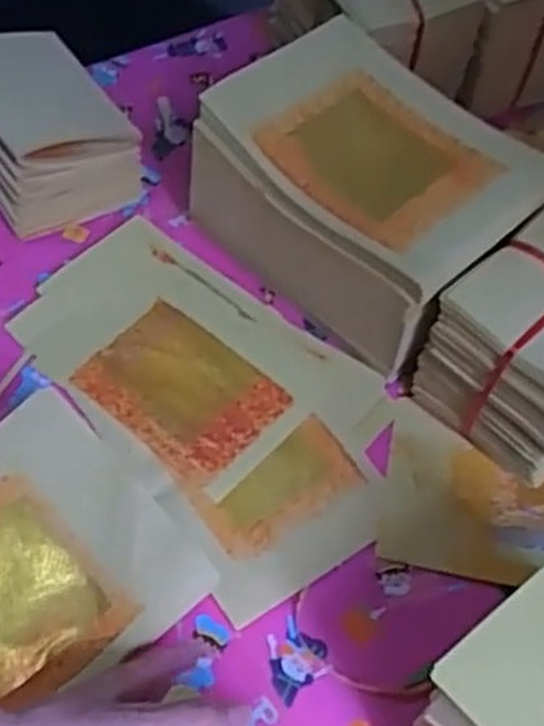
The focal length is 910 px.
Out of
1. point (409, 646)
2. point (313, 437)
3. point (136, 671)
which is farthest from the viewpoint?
point (313, 437)

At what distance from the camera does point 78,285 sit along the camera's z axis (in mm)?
735

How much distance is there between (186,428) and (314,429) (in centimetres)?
9.7

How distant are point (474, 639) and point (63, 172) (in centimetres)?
49.3

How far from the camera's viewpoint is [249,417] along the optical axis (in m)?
0.69

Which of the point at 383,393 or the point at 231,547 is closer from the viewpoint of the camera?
the point at 231,547

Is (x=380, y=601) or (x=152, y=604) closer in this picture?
(x=152, y=604)

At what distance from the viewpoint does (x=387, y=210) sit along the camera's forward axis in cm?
65.4

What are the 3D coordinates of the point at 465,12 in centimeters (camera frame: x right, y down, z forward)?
(16.2, -29.4, 78.7)

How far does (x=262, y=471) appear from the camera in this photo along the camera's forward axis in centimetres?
66.4

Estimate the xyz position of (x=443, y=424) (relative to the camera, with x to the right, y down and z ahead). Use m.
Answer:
(0.132, 0.048, 0.706)

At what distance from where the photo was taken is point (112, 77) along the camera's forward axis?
89.4 cm

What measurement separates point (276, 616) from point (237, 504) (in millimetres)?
84

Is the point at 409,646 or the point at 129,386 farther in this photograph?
the point at 129,386

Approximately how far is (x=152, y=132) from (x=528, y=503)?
461 millimetres

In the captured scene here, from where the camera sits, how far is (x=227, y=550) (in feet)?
2.06

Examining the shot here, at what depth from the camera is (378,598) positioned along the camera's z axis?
628mm

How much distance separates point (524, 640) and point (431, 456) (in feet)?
0.83

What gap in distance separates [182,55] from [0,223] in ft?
0.90

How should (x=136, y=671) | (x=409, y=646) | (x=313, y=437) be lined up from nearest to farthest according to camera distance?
(x=136, y=671)
(x=409, y=646)
(x=313, y=437)

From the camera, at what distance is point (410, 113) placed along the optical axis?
72.1cm

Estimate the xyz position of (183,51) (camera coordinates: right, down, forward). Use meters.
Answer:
(-0.089, -0.308, 0.910)

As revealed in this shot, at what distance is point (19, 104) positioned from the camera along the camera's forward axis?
699 mm
